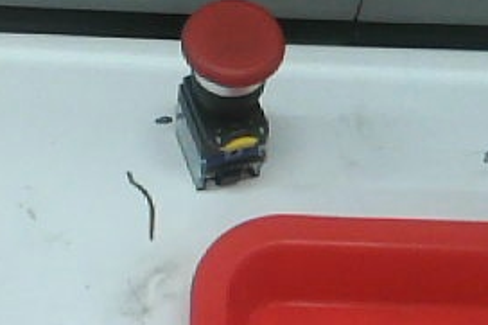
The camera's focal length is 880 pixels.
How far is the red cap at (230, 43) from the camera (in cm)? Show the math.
Physical size ~ 3.7 cm
Edge pixels: (182, 43), (284, 43)
Size in pixels = 284 - 182 = 102 px
Depth = focal length * physical size / size in pixels = 880 * 3.7 / 102 = 31.9 cm
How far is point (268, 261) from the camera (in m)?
0.333
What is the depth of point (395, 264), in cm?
33.7
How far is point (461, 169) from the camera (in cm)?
38.8
